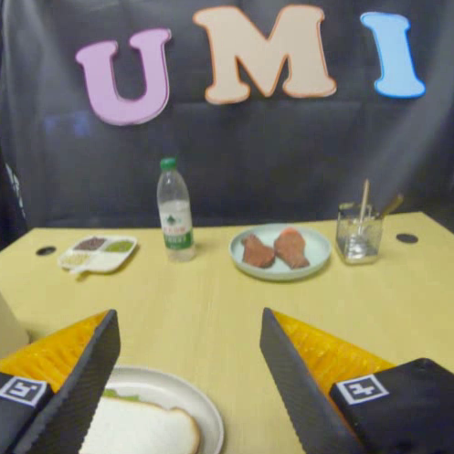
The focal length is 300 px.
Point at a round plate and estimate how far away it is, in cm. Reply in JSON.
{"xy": [279, 273], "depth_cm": 51.5}
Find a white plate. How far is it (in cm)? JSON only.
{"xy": [144, 383], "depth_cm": 28.6}
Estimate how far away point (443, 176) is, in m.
0.703
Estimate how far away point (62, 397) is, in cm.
6.4
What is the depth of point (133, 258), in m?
0.671
